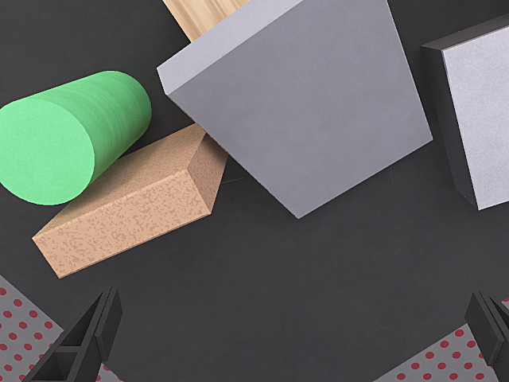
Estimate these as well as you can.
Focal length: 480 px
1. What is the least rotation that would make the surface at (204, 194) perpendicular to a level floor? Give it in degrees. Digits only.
1
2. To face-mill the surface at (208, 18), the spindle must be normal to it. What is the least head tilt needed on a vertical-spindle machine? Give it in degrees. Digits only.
0
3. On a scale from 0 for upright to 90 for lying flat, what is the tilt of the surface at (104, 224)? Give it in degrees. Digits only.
90
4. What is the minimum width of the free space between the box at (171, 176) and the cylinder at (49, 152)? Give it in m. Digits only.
0.005
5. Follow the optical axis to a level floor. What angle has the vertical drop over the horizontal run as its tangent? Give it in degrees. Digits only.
70
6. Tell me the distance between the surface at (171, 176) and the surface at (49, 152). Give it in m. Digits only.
0.043
